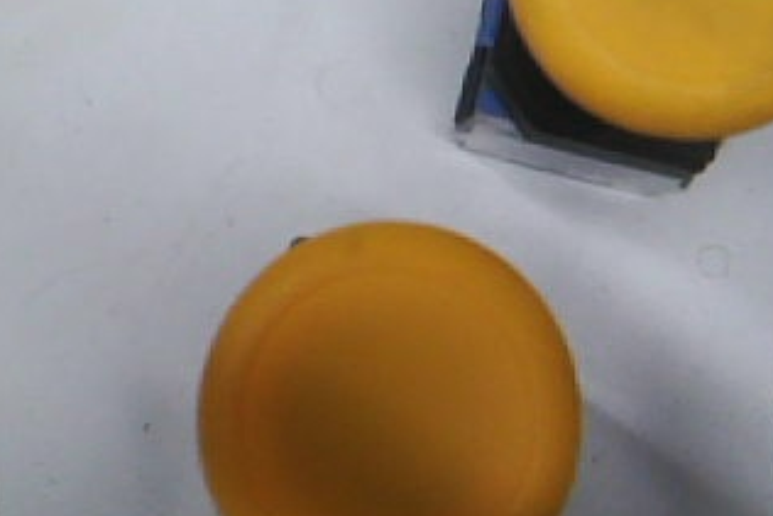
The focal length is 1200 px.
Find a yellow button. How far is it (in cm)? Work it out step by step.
Location: (390, 414)
Endpoints: (199, 420), (578, 420)
Size in the image = 578 - 199 = 379 px
Physical size ~ 3.7 cm
Depth = focal length * physical size / size in the image = 1200 * 3.7 / 379 = 11.7 cm
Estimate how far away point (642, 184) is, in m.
0.19
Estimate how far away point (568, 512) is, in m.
0.19
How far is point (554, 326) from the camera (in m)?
0.12
